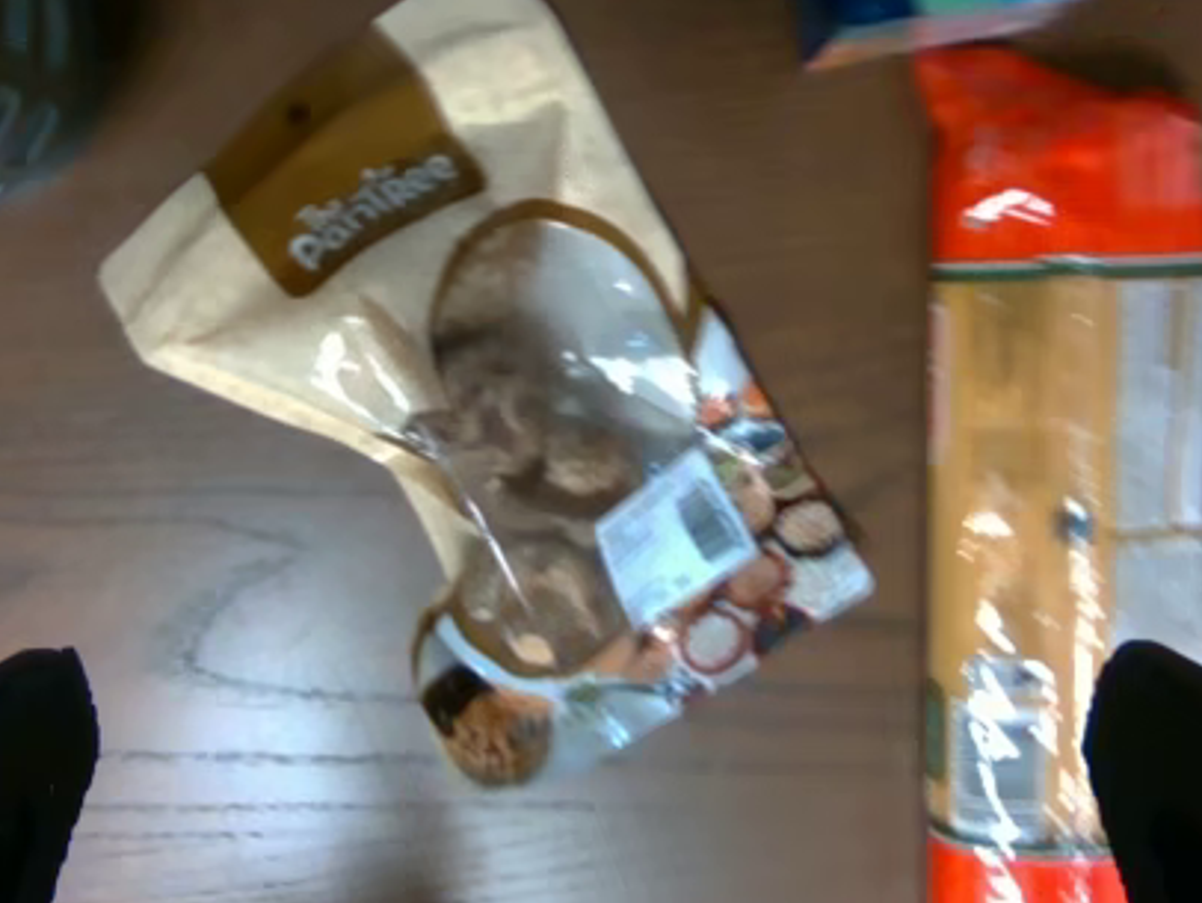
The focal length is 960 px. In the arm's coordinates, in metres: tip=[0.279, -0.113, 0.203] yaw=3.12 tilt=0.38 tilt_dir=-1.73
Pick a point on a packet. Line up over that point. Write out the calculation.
Packet: pixel (407, 279)
Where the gripper would land: (555, 463)
Offset right in the picture ~ -0.041 m
Offset up in the picture ~ 0.052 m
Picture right, in the arm's axes = (cos(yaw), sin(yaw)) = (cos(3.12), sin(3.12)) = (-1.000, 0.022)
Picture up, in the arm's axes = (-sin(yaw), cos(yaw)) = (-0.022, -1.000)
Move = offset right * picture right + offset up * picture up = -0.041 * (-1.000, 0.022) + 0.052 * (-0.022, -1.000) = (0.040, -0.053) m
New position = tip + move = (0.279, -0.113) + (0.040, -0.053) = (0.319, -0.166) m
Distance to move = sqrt(0.040**2 + (-0.053)**2) = 0.066 m
Lined up before the move (within 0.02 m)? 0.066 >= 0.02, so no
